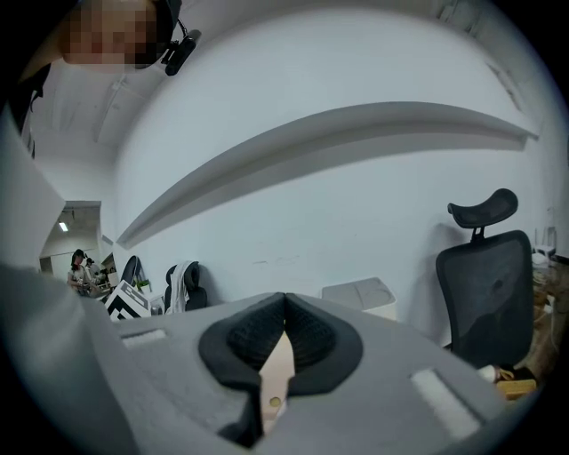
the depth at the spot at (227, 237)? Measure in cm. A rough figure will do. Depth: 70 centimeters.
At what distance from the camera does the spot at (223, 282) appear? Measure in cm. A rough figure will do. The depth is 74 centimeters.
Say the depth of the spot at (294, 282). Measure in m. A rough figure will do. The depth is 0.62 meters.
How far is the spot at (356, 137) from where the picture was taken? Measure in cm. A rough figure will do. Close to 51 centimeters.
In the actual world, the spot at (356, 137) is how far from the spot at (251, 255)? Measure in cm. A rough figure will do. Estimated: 77 centimeters.
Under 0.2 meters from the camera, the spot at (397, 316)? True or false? False.
